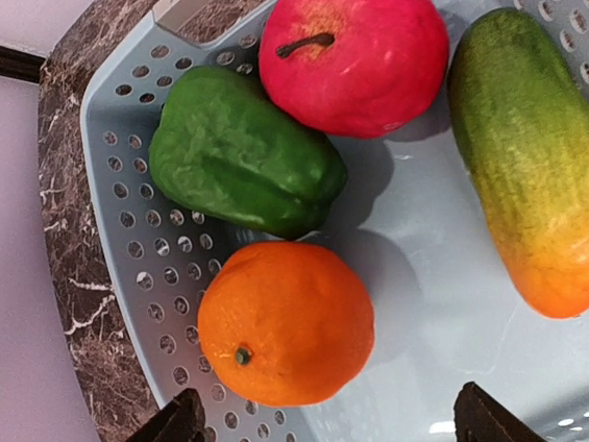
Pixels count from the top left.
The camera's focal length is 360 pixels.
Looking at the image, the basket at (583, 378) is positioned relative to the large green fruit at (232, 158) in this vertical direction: down.
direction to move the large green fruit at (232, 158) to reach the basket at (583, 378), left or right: right
